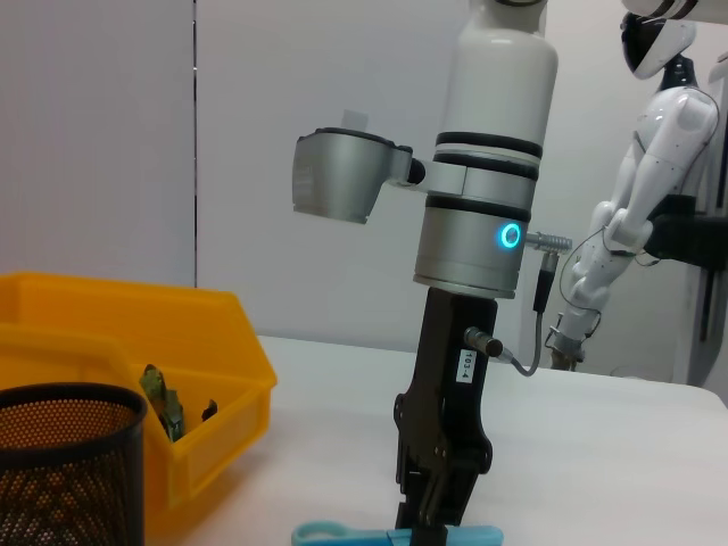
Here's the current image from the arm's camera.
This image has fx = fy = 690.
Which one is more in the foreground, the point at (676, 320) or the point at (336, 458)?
the point at (336, 458)
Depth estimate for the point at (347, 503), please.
about 455mm
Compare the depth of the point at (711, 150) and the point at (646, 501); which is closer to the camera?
the point at (646, 501)
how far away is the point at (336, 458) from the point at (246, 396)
about 100mm
